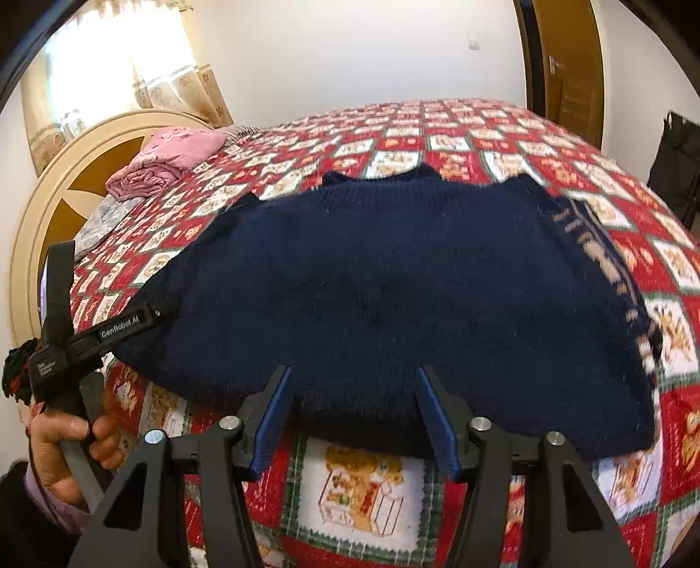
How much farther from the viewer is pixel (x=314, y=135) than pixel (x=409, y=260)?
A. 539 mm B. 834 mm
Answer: A. 539 mm
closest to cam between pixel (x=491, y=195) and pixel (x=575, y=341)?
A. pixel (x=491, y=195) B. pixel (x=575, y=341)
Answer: B. pixel (x=575, y=341)
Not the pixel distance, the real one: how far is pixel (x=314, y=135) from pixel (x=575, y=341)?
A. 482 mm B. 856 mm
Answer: B. 856 mm
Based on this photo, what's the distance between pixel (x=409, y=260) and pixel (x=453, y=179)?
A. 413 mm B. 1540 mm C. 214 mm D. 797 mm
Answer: C. 214 mm
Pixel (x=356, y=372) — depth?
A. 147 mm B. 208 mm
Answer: A. 147 mm
